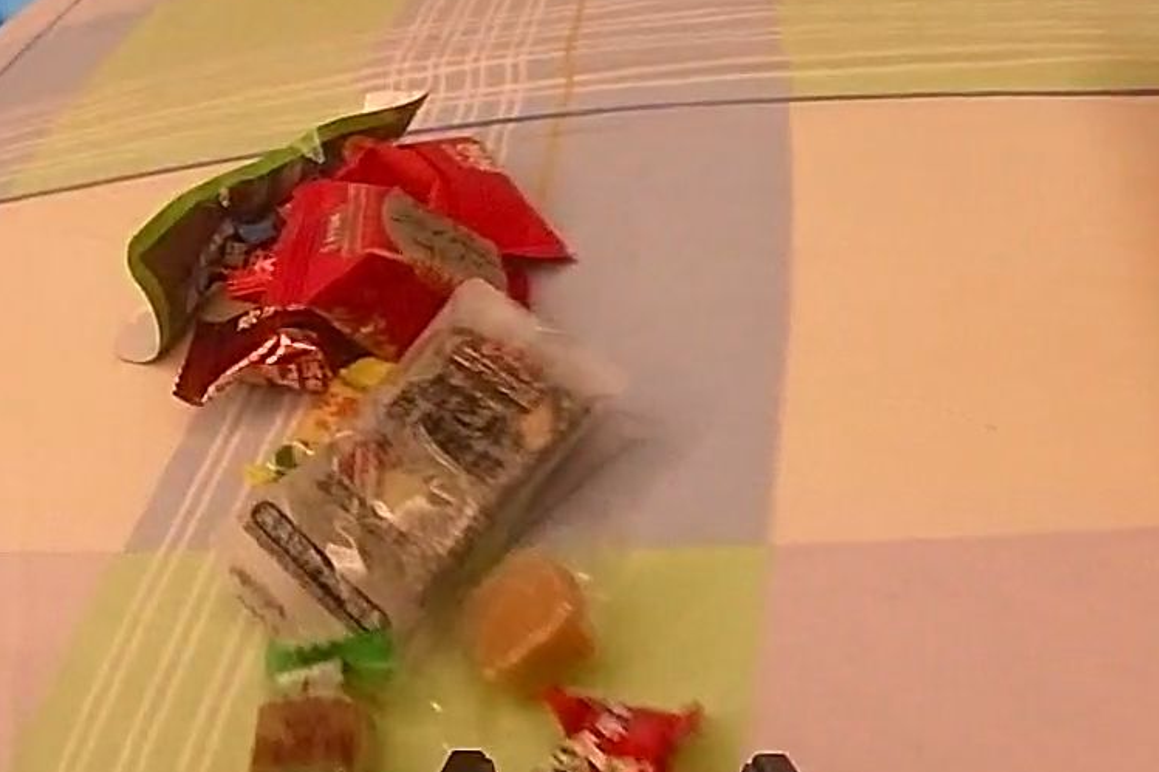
Taking the tan candy at pixel [531, 618] as the fixed target, in which direction, right or left, must the green-wrapped candy at pixel [305, 734] travel within the frame? -> right
In image coordinates, must the green-wrapped candy at pixel [305, 734] move up or down to reach the tan candy at pixel [531, 618]? -> up
Please say whether the tan candy at pixel [531, 618] is too wide for gripper fingers that open to 40 millimeters. True or false? -> False.
